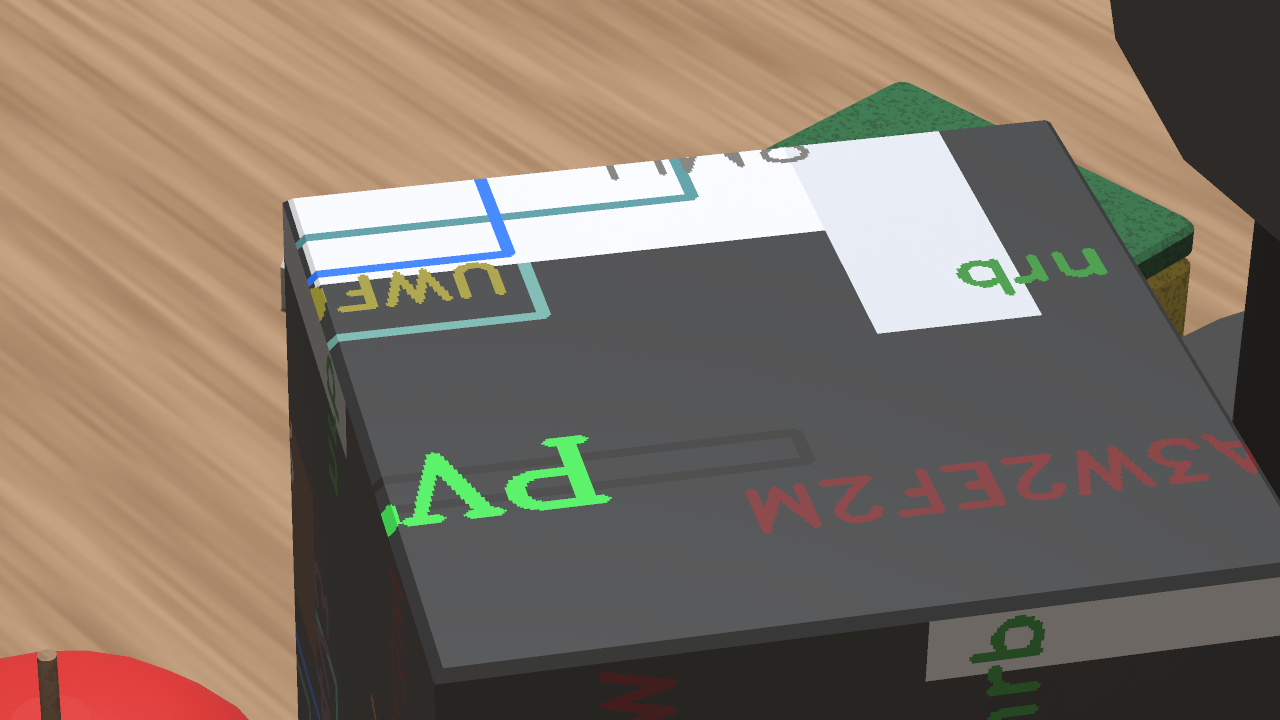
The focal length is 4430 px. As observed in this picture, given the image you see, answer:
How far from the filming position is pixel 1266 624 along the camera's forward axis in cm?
34.1

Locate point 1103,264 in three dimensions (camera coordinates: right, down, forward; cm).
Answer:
(3.9, -0.8, 37.5)

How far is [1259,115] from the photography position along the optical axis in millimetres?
595

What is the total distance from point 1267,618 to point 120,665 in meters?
0.263

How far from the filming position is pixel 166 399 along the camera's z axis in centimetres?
73.6

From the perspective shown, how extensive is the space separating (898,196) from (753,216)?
1.3 cm

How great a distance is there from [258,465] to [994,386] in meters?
0.373

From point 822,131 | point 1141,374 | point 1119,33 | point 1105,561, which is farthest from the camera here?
point 822,131

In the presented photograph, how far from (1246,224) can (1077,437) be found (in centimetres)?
44.3

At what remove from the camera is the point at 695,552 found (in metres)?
0.339

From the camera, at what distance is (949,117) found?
0.737 metres

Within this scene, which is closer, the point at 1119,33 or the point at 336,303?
the point at 336,303

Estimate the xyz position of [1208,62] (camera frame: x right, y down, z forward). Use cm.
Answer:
(7.7, -4.0, 59.6)

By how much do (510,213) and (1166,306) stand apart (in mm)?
347

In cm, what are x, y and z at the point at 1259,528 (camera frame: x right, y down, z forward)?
(4.8, 1.3, 34.3)

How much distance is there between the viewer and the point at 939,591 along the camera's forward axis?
33.5cm

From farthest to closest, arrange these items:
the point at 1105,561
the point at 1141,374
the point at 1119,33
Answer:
the point at 1119,33
the point at 1141,374
the point at 1105,561

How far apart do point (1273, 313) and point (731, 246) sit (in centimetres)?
27.1

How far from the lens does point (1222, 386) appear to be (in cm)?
68.2

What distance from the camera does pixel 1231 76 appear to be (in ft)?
1.952

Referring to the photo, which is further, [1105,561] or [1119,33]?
[1119,33]

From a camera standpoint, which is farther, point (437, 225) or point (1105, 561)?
point (437, 225)

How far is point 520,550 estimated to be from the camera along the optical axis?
339 mm
